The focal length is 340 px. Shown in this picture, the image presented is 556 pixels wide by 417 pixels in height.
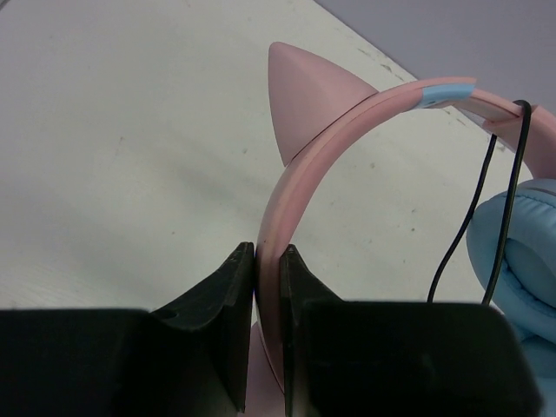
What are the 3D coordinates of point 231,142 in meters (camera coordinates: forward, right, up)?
(0.422, -0.061, 0.087)

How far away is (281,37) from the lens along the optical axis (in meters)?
0.454

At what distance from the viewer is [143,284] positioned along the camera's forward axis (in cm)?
38.0

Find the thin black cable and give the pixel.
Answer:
(452,252)

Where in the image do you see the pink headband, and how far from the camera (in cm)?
[300, 195], 12.4 cm

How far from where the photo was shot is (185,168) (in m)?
0.404

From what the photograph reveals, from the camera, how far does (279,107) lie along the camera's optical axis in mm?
135

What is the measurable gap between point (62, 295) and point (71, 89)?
0.753 feet

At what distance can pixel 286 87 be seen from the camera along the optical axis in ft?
0.438

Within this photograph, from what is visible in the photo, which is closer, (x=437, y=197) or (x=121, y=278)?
(x=121, y=278)

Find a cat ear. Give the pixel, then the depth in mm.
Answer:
(308, 104), 128 mm

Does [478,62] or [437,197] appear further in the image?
[437,197]

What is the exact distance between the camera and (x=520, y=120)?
0.494 ft

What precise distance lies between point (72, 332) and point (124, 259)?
0.379 meters

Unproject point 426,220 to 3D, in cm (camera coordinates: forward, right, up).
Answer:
(48.4, 20.9, -1.0)

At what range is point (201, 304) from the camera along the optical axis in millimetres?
82

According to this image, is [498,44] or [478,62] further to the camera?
[478,62]

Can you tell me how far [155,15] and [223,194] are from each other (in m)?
0.236

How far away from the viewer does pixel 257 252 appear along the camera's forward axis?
0.128 meters

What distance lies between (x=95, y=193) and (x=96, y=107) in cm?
9.9
